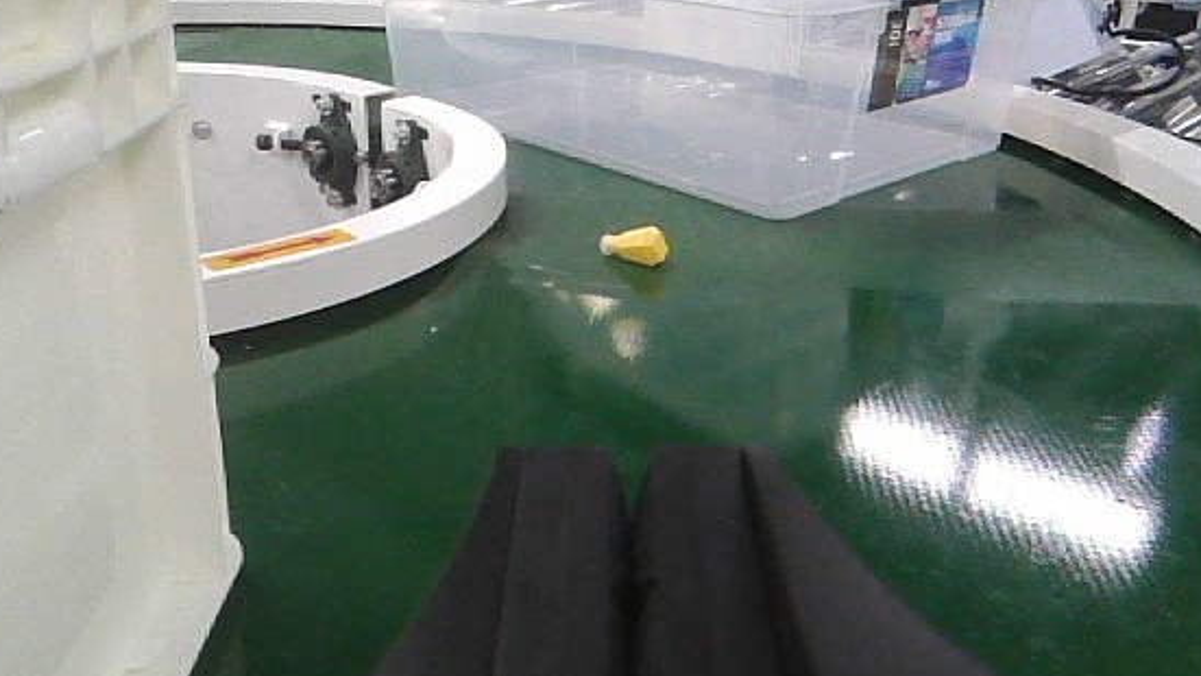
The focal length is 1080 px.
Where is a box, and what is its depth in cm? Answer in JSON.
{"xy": [768, 75], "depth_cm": 76.6}
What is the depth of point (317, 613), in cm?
38.0
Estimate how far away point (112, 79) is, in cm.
29.3
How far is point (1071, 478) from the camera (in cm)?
48.2
